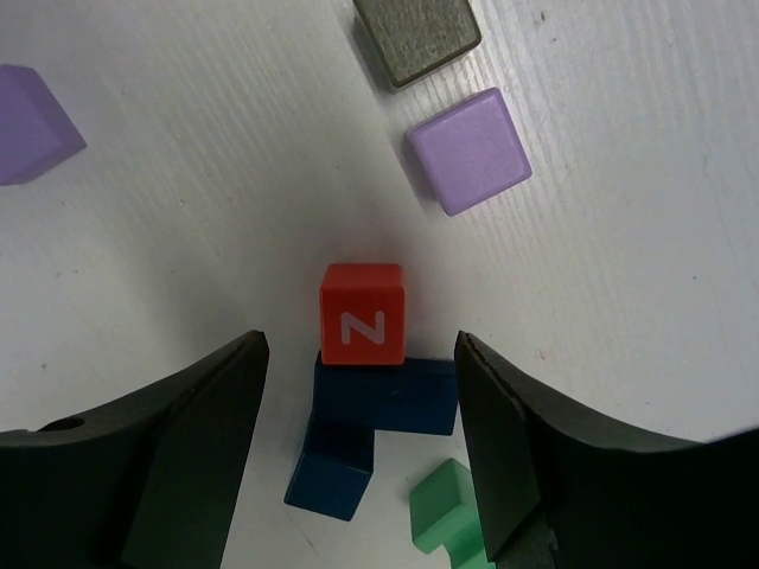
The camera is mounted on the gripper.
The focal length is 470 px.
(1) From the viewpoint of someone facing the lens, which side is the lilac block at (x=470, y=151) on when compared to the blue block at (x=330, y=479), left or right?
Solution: Left.
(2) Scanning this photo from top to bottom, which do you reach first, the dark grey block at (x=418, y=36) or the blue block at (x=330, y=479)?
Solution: The dark grey block.
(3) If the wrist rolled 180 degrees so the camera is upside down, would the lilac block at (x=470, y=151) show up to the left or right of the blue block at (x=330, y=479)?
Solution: Left.
